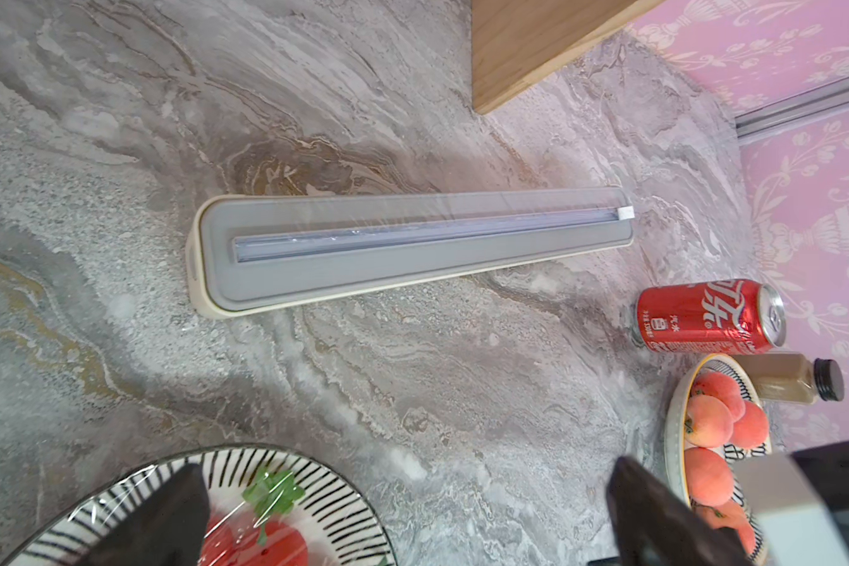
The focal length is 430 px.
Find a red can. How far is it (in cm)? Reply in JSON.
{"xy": [712, 317], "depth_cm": 39.7}
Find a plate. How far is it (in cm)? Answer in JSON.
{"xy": [332, 517], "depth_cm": 23.5}
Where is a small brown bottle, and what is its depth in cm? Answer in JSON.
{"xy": [791, 380], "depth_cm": 48.8}
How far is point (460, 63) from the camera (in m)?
0.390
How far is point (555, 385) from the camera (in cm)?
38.2
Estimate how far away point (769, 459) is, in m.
0.165
